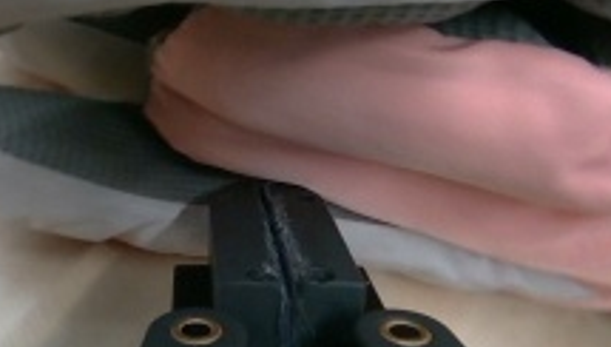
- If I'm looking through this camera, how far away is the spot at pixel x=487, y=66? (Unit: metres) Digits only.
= 0.097
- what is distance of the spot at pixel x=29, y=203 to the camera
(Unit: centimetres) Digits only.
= 9.0
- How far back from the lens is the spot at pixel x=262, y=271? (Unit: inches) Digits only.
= 3.1
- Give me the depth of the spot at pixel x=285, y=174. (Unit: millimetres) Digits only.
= 97
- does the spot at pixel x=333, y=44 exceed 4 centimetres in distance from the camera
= yes
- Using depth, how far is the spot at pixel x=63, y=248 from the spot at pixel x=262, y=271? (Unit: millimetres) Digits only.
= 60
